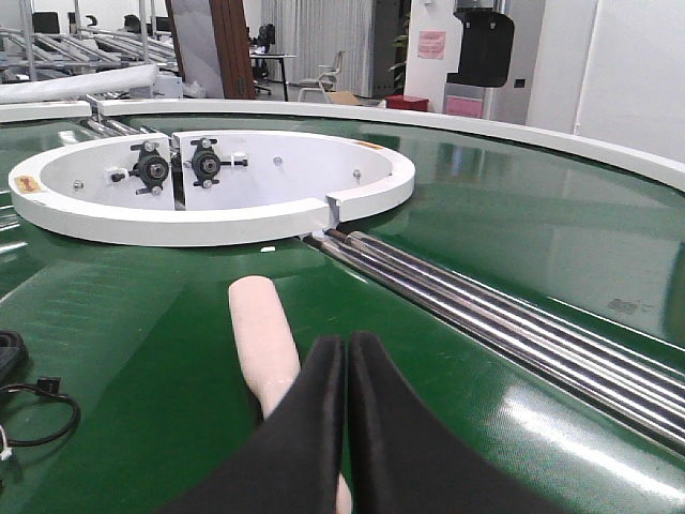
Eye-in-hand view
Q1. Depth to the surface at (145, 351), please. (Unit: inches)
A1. 17.2 in.

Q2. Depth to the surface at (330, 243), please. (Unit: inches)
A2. 26.3 in.

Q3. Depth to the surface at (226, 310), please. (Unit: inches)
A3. 19.8 in.

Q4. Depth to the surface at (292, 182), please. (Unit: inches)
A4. 45.6 in.

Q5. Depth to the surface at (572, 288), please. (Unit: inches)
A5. 23.2 in.

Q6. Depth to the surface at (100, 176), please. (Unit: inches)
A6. 37.7 in.

